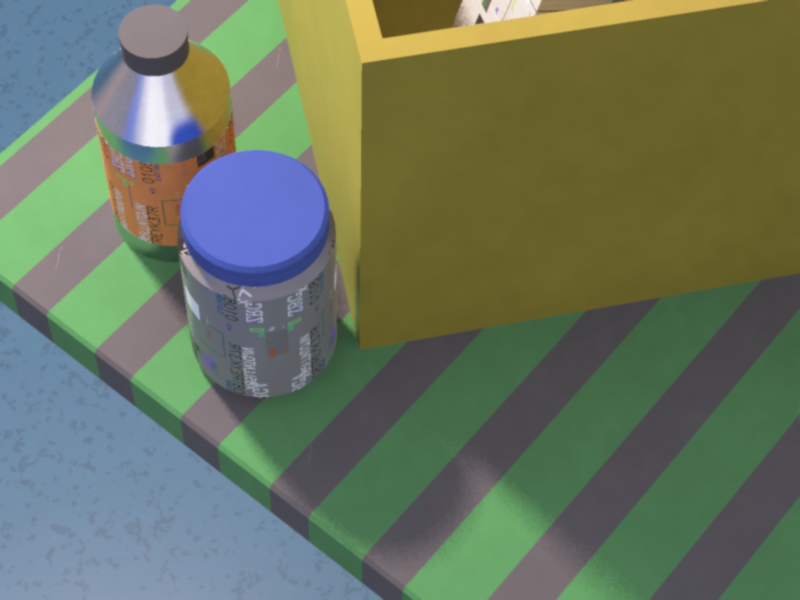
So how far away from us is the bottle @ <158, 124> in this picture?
0.863 m
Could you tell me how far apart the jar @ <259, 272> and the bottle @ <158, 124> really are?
0.094 m
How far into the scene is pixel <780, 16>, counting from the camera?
0.770 m
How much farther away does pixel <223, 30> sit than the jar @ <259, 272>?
0.209 m
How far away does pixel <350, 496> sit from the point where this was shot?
0.886 m
